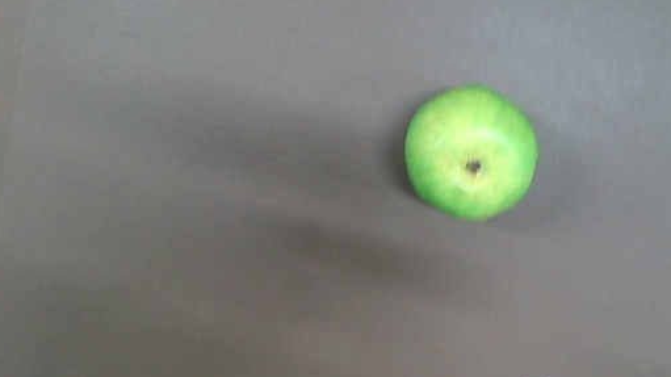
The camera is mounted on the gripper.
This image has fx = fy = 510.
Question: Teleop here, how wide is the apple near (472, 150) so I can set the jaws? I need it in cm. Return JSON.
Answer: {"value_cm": 7.5}

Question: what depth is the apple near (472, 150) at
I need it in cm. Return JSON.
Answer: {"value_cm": 26.8}

